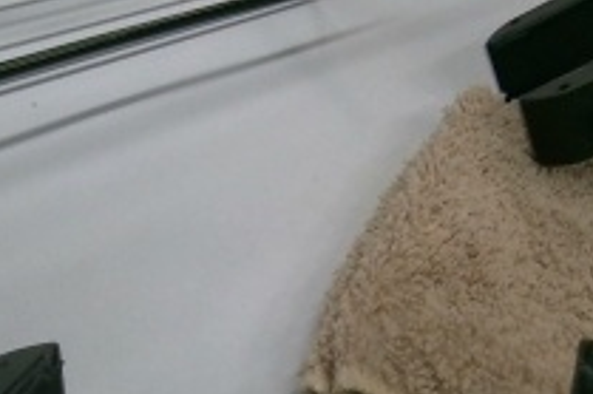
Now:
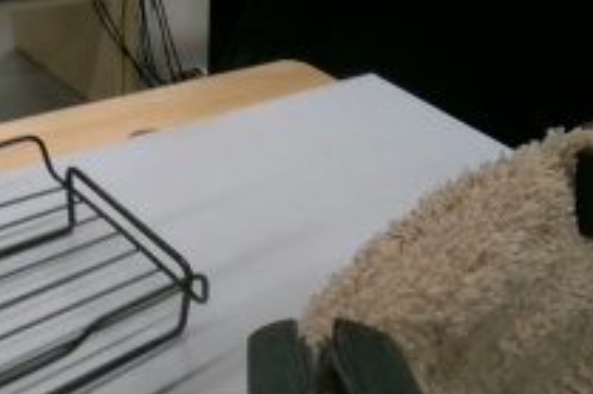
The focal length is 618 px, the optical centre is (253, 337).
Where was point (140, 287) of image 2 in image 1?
out of view
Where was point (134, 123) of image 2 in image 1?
out of view
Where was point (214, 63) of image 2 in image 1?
out of view
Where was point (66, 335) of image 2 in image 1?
out of view
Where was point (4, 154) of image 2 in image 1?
out of view
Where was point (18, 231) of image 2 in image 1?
out of view
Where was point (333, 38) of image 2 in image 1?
out of view
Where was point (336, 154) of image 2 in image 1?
out of view
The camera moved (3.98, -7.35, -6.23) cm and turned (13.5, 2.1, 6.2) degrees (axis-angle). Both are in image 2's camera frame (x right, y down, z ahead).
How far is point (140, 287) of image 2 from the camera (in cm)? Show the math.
Match in image 1: out of view, so can't triangulate
Estimated depth ≈ 34.7 cm
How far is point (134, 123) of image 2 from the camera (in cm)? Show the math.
Match in image 1: out of view, so can't triangulate
Estimated depth ≈ 51.4 cm
